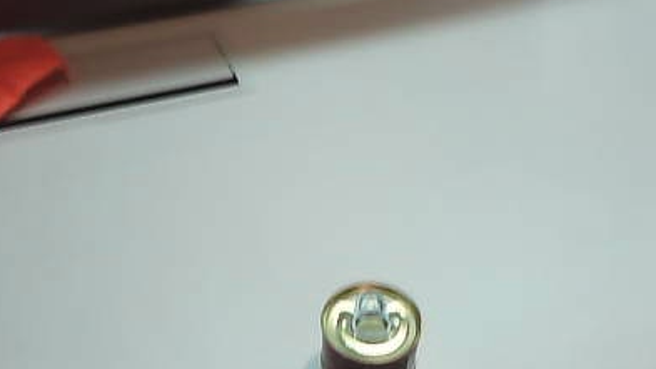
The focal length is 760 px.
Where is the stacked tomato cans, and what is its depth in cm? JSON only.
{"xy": [368, 358], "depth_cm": 39.0}
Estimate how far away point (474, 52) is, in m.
0.74
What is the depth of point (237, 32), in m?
0.76
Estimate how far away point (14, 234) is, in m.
0.55
